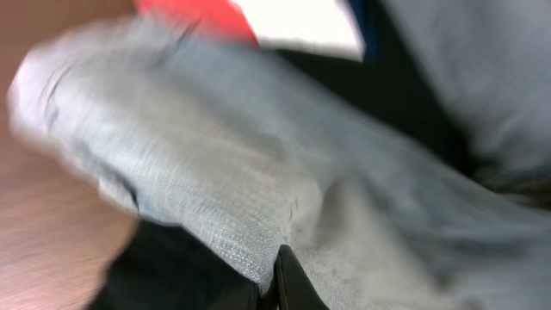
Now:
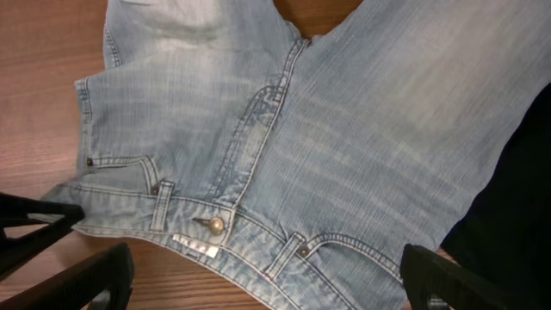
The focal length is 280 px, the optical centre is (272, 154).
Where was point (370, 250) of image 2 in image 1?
out of view
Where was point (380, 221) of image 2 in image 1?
out of view
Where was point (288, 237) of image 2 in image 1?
out of view
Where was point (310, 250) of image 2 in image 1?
out of view
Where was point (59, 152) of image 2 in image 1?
out of view
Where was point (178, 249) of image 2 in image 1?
out of view
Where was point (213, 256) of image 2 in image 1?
out of view
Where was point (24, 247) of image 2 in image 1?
out of view
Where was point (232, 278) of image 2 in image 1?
out of view
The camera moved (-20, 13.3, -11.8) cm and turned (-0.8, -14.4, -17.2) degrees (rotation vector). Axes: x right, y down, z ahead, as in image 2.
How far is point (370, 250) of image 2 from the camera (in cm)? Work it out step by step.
In image 1: out of view, so can't triangulate
Depth by eye: about 26.4 cm
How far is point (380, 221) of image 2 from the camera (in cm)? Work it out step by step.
In image 1: out of view, so can't triangulate
Depth by eye: about 27.1 cm
